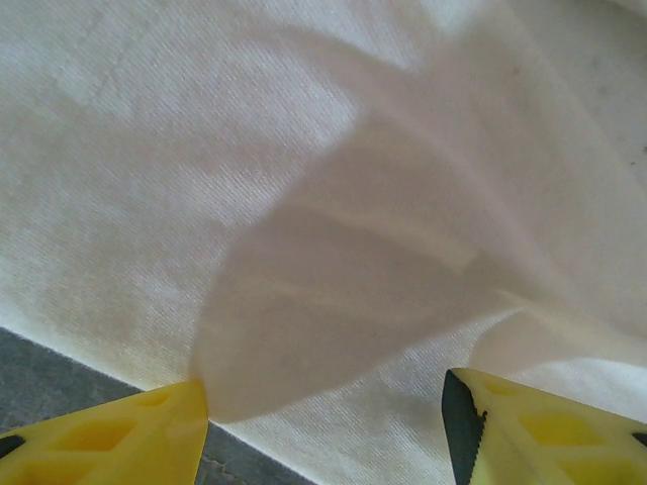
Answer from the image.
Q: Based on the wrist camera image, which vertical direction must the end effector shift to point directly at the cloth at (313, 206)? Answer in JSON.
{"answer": "up"}
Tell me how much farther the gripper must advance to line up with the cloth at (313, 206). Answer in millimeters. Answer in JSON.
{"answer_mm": 10}
